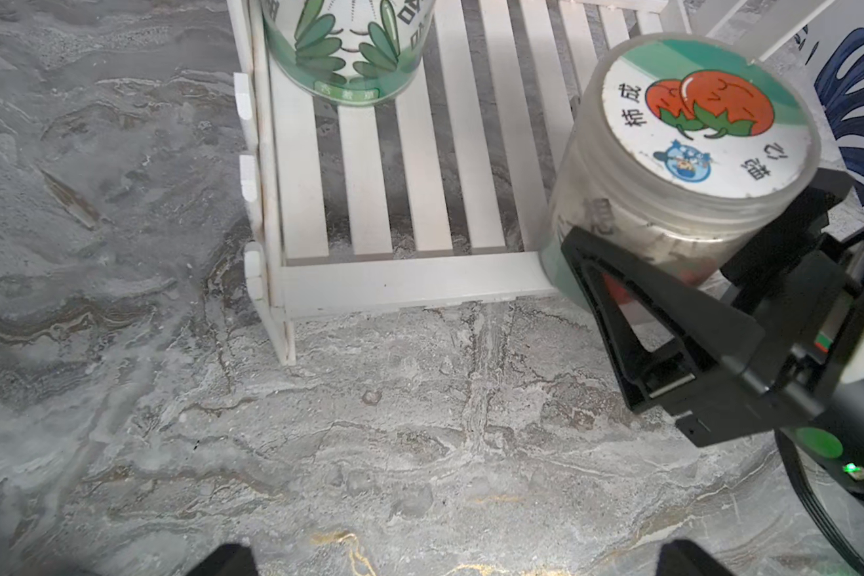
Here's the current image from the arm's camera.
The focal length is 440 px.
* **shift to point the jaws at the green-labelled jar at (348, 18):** Left 4.5 centimeters, up 11.0 centimeters
